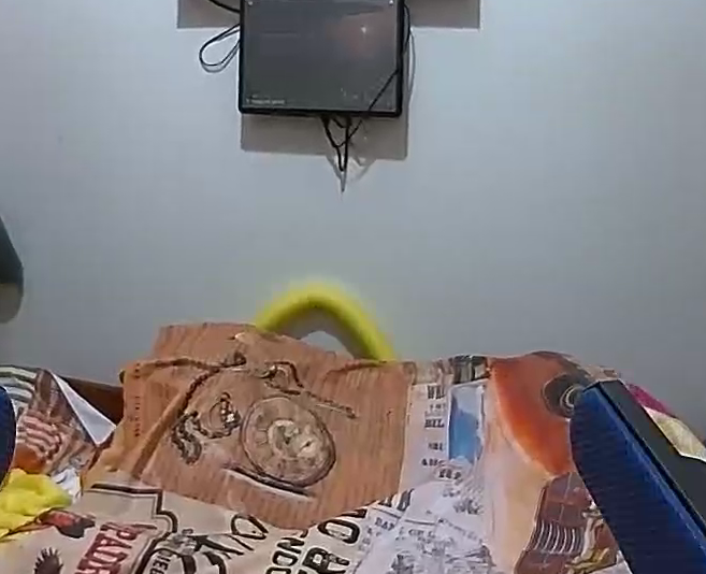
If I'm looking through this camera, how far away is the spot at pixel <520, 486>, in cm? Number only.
73.8
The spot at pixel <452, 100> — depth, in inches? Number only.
60.4
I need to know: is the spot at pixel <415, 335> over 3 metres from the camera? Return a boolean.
False
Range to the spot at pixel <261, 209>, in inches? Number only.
65.5
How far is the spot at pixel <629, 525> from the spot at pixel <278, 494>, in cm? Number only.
72.0
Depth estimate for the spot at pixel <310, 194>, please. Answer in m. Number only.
1.638
